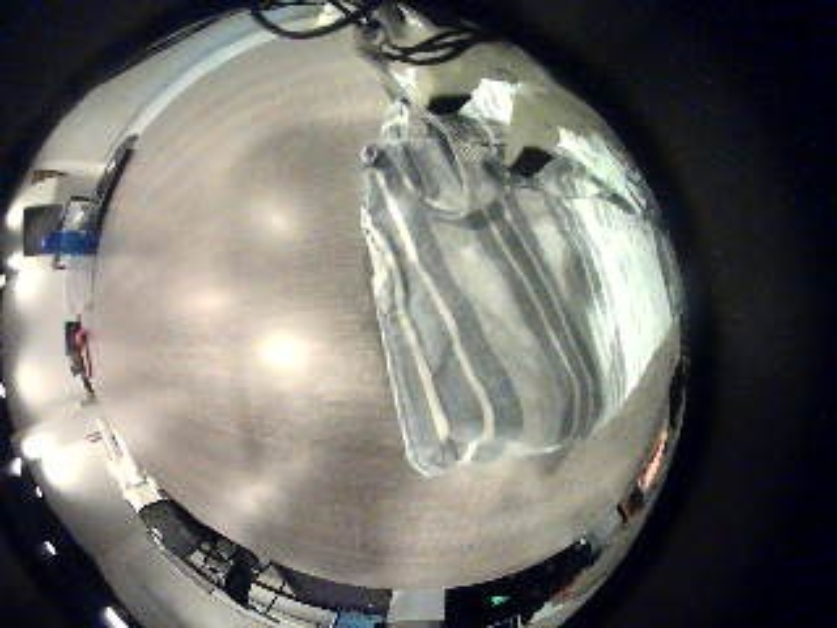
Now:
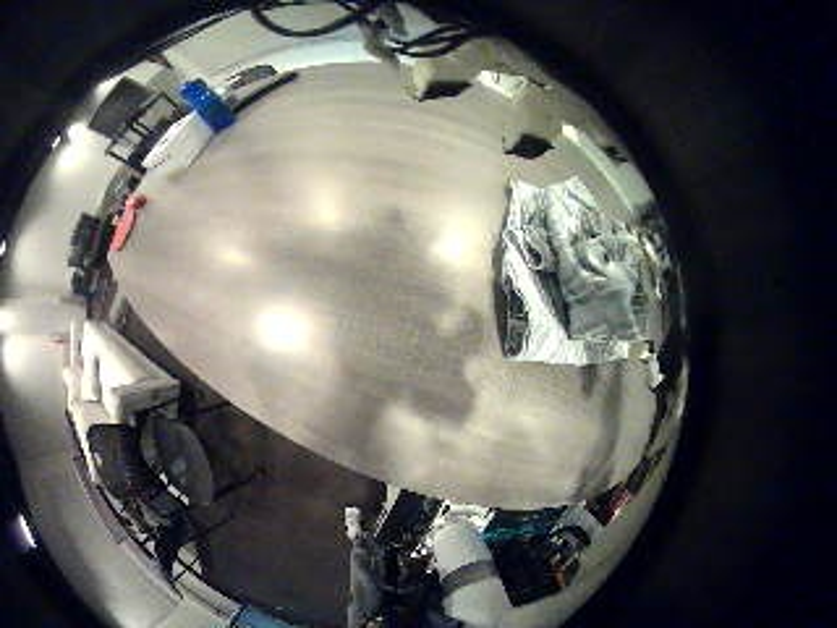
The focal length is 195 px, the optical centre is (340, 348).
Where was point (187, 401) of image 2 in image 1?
hidden
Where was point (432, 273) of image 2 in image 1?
[192, 401]
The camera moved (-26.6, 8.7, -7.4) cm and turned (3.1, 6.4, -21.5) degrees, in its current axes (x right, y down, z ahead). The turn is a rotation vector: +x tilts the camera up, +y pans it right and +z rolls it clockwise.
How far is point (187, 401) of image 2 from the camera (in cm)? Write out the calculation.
Same point in image 1: hidden, so can't triangulate
Depth ≈ 119.7 cm
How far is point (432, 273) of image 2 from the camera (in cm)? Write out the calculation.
Same point in image 1: (192, 401)
Lens distortion: too large to triangulate
Depth ≈ 20.4 cm
